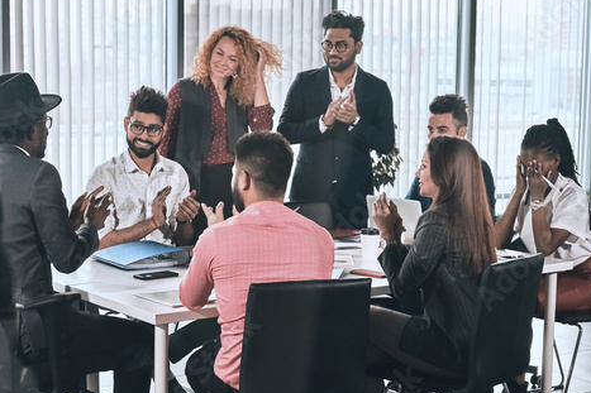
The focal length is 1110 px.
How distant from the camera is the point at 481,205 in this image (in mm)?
3940

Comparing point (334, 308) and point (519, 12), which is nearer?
point (334, 308)

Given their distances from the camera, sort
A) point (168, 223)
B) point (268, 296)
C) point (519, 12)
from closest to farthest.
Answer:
1. point (268, 296)
2. point (168, 223)
3. point (519, 12)

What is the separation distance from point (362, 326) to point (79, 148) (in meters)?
3.69

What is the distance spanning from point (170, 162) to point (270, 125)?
2.75 feet

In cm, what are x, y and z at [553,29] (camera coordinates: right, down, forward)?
(198, -128, 861)

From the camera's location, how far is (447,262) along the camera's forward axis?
3870 millimetres

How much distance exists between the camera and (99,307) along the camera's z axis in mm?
4495

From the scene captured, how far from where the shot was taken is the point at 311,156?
19.4 ft

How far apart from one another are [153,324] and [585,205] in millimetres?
2333

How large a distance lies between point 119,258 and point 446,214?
1343mm

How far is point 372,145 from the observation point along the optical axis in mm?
5870

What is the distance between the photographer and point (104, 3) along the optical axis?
22.3 ft

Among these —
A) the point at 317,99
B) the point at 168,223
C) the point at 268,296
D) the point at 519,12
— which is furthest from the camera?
the point at 519,12

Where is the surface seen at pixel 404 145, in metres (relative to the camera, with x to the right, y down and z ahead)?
(0.77, -0.36, 7.95)

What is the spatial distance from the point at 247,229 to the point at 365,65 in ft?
14.5

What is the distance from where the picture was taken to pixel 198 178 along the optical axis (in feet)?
18.2

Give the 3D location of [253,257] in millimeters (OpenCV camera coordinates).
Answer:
(-135, 196, 3558)

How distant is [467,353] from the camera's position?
153 inches

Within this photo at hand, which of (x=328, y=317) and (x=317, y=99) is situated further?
(x=317, y=99)

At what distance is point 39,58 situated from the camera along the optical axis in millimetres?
6640

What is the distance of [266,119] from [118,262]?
5.24 feet

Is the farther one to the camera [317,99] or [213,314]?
[317,99]
